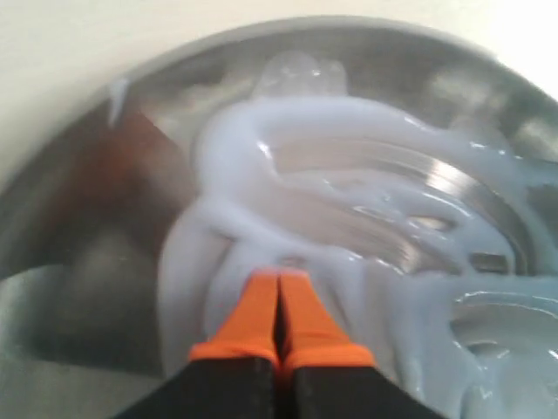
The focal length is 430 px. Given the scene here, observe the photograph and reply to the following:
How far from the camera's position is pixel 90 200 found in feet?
0.398

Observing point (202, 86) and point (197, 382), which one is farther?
point (202, 86)

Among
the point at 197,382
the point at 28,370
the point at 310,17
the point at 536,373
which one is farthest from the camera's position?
the point at 536,373

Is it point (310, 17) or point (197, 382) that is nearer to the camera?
point (197, 382)

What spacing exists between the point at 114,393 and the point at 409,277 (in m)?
0.099

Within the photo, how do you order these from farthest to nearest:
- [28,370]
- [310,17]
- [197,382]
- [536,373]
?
[536,373] > [310,17] > [28,370] > [197,382]

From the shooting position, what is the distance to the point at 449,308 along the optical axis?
153 millimetres

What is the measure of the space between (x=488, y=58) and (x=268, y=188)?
3.73 inches

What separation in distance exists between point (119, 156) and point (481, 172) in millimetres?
123

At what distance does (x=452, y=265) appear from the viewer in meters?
0.153

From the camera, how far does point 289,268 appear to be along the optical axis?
138 mm

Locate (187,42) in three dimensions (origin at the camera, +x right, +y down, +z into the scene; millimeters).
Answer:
(-27, -45, 131)

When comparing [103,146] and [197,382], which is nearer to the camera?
[197,382]

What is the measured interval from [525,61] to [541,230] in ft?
0.210

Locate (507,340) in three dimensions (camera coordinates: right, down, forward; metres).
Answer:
(0.085, 0.055, 0.159)

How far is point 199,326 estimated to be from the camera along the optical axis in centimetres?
13.1

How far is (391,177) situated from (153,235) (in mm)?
80

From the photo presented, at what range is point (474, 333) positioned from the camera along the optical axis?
6.13 inches

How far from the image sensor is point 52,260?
119 millimetres

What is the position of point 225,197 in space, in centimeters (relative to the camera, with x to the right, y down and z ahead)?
(-1.6, 0.2, 13.2)

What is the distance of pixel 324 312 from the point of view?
0.096m

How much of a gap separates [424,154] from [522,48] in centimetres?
6.1

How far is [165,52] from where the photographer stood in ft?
0.423
